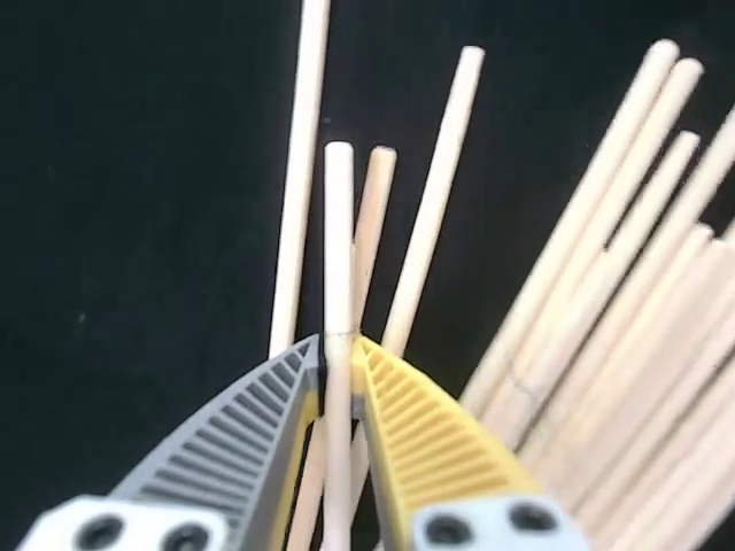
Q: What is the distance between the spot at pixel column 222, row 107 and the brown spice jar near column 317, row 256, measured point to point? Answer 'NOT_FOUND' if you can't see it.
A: NOT_FOUND
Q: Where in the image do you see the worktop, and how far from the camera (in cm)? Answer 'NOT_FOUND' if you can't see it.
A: column 139, row 172, 12.7 cm
